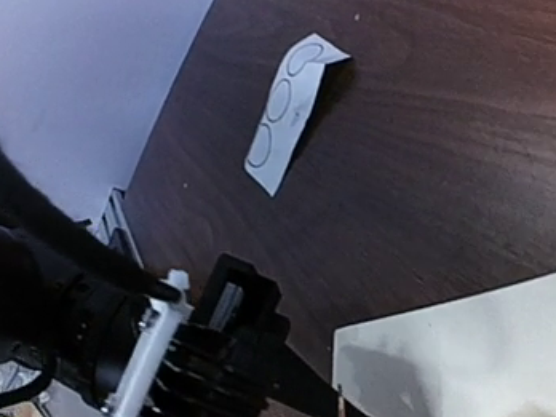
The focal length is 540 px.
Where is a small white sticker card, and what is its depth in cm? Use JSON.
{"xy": [302, 67], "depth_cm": 36.7}
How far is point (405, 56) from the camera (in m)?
0.302
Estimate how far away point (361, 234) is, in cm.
28.3
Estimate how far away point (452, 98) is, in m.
0.261
